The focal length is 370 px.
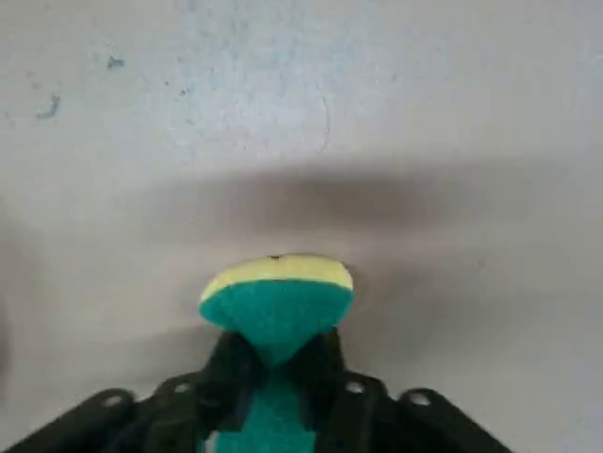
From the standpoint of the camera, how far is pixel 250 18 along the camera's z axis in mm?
145

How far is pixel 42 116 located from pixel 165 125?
5.4cm

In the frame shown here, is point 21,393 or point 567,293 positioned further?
point 21,393

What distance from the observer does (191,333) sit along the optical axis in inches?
6.84

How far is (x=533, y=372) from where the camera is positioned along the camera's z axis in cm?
17.2

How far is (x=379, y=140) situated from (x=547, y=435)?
167 mm

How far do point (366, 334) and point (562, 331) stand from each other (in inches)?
3.56

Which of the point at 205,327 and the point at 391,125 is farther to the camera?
the point at 205,327

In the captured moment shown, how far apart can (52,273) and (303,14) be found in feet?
0.528

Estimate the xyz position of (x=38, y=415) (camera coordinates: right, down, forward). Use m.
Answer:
(-0.137, 0.096, 0.187)

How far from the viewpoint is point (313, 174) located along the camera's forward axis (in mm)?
156

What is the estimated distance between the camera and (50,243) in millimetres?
167

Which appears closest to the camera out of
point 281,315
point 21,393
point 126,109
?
point 281,315

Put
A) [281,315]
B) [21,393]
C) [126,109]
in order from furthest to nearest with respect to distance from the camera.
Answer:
1. [21,393]
2. [126,109]
3. [281,315]

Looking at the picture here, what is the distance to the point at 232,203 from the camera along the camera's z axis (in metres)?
0.160

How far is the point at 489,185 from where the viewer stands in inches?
6.08

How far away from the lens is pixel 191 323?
173 mm

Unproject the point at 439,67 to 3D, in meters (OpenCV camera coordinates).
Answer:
(0.054, -0.066, 0.146)

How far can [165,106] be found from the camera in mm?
153

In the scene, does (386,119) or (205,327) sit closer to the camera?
(386,119)

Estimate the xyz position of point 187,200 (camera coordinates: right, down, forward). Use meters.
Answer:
(-0.051, -0.013, 0.161)

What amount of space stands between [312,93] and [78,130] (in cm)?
10.2

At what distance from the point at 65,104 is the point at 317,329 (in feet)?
0.464
